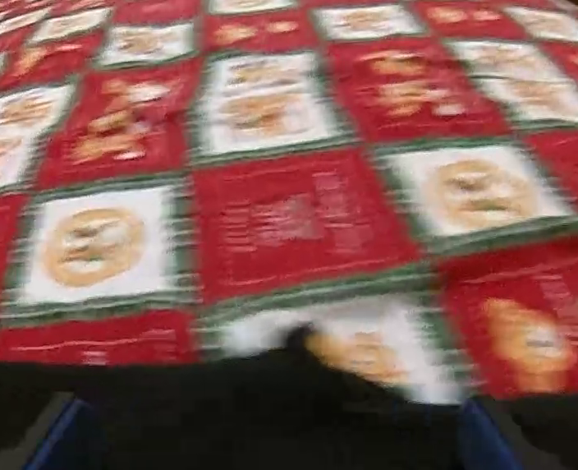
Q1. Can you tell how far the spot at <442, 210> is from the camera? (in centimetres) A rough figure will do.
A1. 23cm

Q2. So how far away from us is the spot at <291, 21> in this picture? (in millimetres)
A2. 424mm

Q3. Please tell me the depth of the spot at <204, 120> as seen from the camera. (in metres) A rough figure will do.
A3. 0.31m

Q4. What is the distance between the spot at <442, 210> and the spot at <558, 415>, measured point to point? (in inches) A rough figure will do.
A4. 5in

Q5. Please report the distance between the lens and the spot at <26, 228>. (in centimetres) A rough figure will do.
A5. 25cm

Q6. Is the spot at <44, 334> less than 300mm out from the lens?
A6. yes

